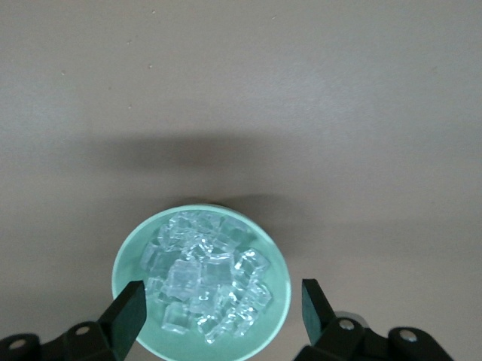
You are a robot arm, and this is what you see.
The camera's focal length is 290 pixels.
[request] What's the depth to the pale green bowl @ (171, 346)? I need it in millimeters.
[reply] Approx. 241 millimeters.
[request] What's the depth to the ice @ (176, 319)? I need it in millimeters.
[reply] Approx. 252 millimeters.
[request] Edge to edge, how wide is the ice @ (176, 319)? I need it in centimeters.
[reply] Approx. 2.2 centimeters.
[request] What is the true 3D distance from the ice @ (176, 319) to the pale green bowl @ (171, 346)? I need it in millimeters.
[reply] Approx. 21 millimeters.
